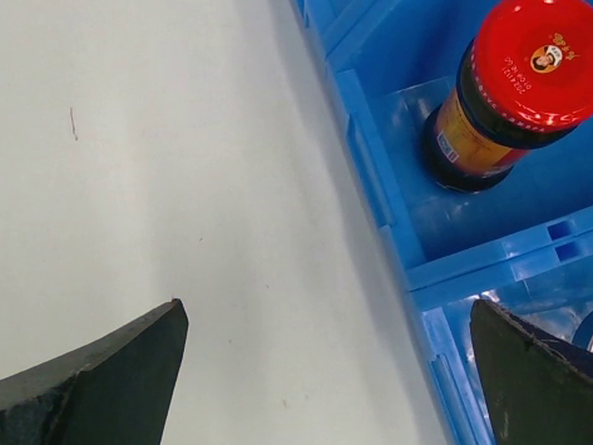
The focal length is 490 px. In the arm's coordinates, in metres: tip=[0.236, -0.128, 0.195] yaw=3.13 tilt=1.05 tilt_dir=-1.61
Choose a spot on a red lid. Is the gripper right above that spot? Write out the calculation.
Red lid: at (547, 62)
Going straight down, the gripper lands at: (318, 326)
Gap right in the picture ≈ 0.101 m
Gap up in the picture ≈ 0.113 m
Picture right, in the arm's axes = (cos(yaw), sin(yaw)) = (cos(3.13), sin(3.13)) = (-1.000, 0.012)
Picture up, in the arm's axes = (-sin(yaw), cos(yaw)) = (-0.012, -1.000)
Move = gap right × picture right + gap up × picture up = 0.101 × (-1.000, 0.012) + 0.113 × (-0.012, -1.000) = (-0.102, -0.112) m
Target = tip + move = (0.236, -0.128) + (-0.102, -0.112) = (0.134, -0.240) m
Length of the move = √((-0.102)² + (-0.112)²) = 0.151 m
Lined up (within 0.02 m)? 0.151 ≥ 0.02, so no
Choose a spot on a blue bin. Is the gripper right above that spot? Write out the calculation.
Blue bin: at (391, 18)
Going straight down, the gripper lands at: (318, 326)
Gap right in the picture ≈ 0.038 m
Gap up in the picture ≈ 0.162 m
Picture right, in the arm's axes = (cos(yaw), sin(yaw)) = (cos(3.13), sin(3.13)) = (-1.000, 0.012)
Picture up, in the arm's axes = (-sin(yaw), cos(yaw)) = (-0.012, -1.000)
Move = gap right × picture right + gap up × picture up = 0.038 × (-1.000, 0.012) + 0.162 × (-0.012, -1.000) = (-0.040, -0.162) m
Target = tip + move = (0.236, -0.128) + (-0.040, -0.162) = (0.196, -0.290) m
Length of the move = √((-0.040)² + (-0.162)²) = 0.167 m
Lined up (within 0.02 m)? 0.167 ≥ 0.02, so no
